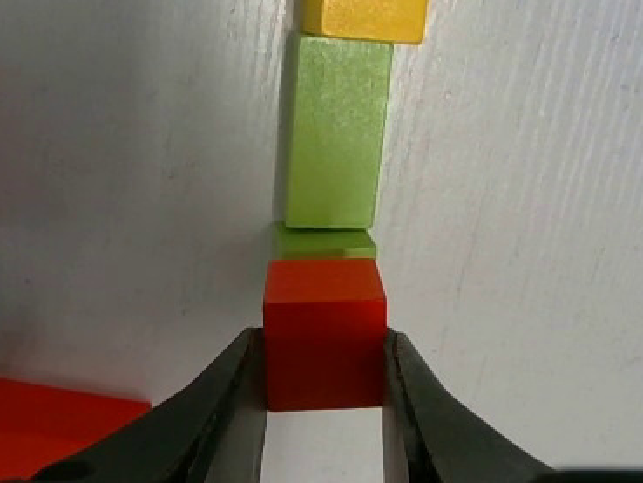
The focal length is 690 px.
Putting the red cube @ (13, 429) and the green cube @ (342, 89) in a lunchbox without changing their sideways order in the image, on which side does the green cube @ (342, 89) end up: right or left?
right

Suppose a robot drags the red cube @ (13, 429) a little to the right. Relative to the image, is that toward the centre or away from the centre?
toward the centre

